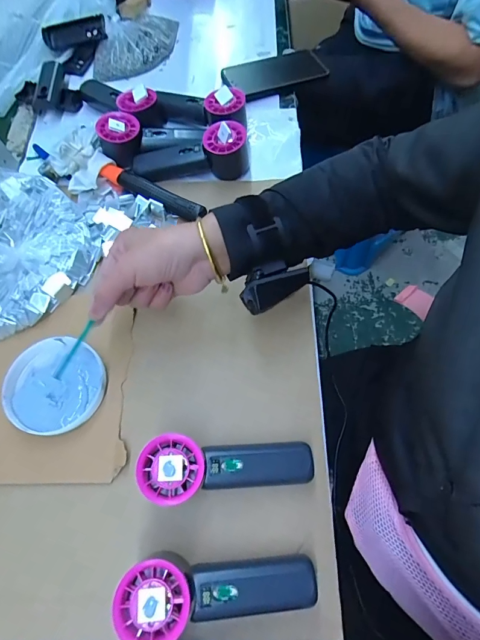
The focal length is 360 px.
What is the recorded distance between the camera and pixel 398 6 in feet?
2.054

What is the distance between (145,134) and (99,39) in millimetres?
279

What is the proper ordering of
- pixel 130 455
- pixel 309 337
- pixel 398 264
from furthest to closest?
1. pixel 398 264
2. pixel 309 337
3. pixel 130 455

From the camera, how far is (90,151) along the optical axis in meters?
0.489

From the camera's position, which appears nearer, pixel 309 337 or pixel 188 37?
pixel 309 337

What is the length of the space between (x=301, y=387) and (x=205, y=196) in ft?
0.988

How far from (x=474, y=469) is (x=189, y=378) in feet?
0.904

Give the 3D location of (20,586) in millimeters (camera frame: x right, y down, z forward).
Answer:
(-192, 234, 317)

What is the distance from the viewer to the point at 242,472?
0.326m

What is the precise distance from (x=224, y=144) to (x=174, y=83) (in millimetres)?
254

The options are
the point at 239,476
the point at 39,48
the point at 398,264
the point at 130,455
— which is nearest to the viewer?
the point at 239,476

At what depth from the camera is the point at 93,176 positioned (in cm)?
48.6

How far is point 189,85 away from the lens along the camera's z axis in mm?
620

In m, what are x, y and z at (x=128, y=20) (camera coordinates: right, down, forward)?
(-0.200, -0.539, 0.648)

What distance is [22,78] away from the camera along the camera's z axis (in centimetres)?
58.9

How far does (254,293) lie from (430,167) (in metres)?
0.177

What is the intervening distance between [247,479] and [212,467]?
0.109 ft

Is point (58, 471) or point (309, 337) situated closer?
point (58, 471)

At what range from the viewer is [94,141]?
499 millimetres

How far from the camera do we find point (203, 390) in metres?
0.407

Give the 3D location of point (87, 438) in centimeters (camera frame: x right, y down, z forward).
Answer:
(-15.5, 12.0, 36.5)

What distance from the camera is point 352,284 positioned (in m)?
1.265
